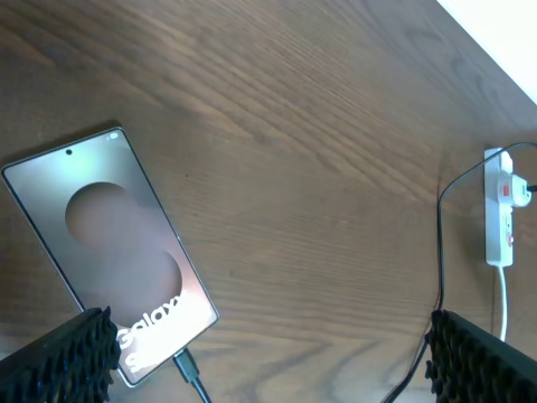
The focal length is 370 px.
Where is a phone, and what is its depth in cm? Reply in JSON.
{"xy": [81, 188], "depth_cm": 23.2}
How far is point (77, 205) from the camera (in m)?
0.231
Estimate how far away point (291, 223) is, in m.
0.352
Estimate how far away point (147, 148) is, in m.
0.270
